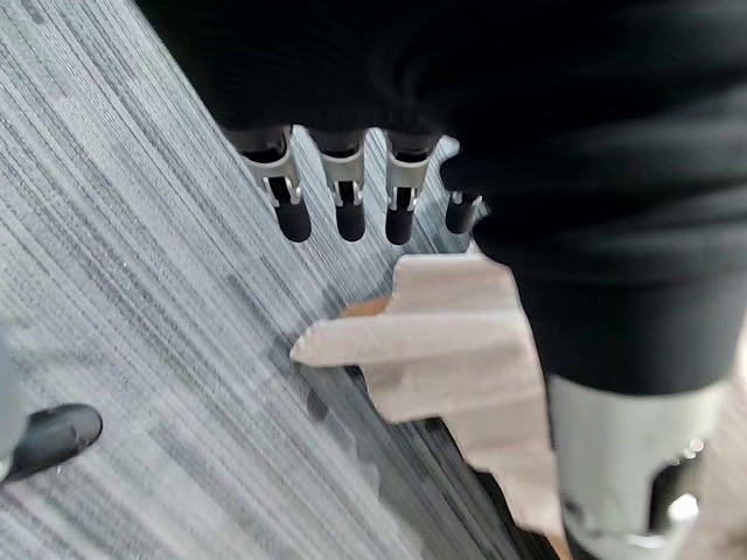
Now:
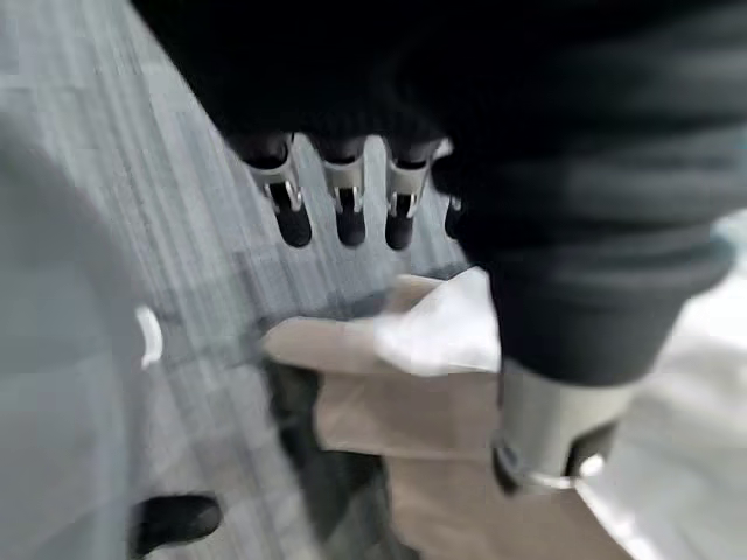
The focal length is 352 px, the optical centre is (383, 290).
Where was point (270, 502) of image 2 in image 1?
[338, 482]
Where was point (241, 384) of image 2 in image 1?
[277, 396]
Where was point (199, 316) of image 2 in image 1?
[217, 350]
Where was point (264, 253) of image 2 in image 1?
[252, 269]
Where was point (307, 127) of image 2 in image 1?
on the gripper
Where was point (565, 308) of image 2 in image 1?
on the gripper
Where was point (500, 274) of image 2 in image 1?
on the gripper
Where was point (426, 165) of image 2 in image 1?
on the gripper
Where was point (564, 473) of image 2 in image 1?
on the gripper
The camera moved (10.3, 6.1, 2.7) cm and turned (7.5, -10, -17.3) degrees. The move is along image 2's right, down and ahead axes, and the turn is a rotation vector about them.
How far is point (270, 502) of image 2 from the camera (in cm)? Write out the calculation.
Same point in image 1: (338, 482)
Lens distortion: small
With the camera's turn undone = (338, 482) rotated by (-7.5, 10, 17.3) degrees = (332, 526)
Parallax in x = 332 - 270 = 62 px
Pixels from centre = 332 - 383 = -51 px
Depth = (focal length * move right - pixels from centre * move ahead) / parallax = (352 * 10.3 - (-51) * 2.7) / 62 = (3625.6 - (-137.7)) / 62 = 3763.3 / 62 = 60.7 cm
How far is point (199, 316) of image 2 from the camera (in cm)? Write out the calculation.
Same point in image 1: (217, 350)
Lens distortion: small
With the camera's turn undone = (217, 350) rotated by (-7.5, 10, 17.3) degrees = (267, 351)
Parallax in x = 267 - 199 = 68 px
Pixels from centre = 267 - 383 = -116 px
Depth = (focal length * move right - pixels from centre * move ahead) / parallax = (352 * 10.3 - (-116) * 2.7) / 68 = (3625.6 - (-313.2)) / 68 = 3938.8 / 68 = 57.9 cm
